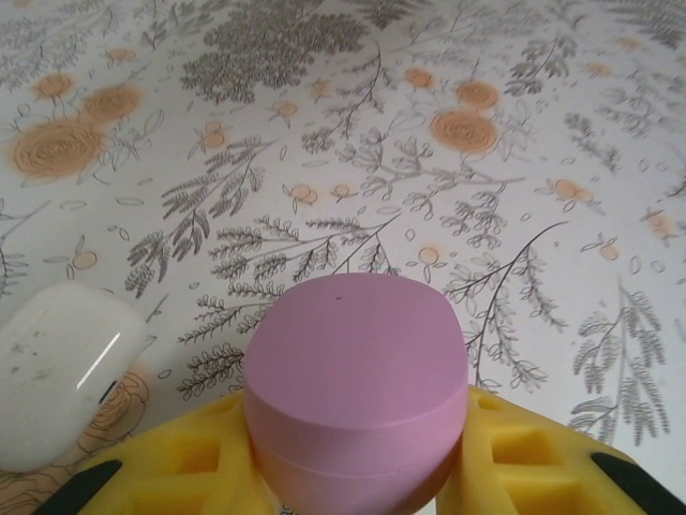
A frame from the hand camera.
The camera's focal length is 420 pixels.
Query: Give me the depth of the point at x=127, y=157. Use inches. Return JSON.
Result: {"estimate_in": 8.3}
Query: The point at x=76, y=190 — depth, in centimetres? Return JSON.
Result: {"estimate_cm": 19.6}
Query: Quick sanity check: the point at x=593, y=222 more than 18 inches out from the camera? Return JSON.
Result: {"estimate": false}
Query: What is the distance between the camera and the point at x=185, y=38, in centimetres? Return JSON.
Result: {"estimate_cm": 27.9}
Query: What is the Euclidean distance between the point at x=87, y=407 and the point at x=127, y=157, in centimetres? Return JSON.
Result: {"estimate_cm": 13.2}
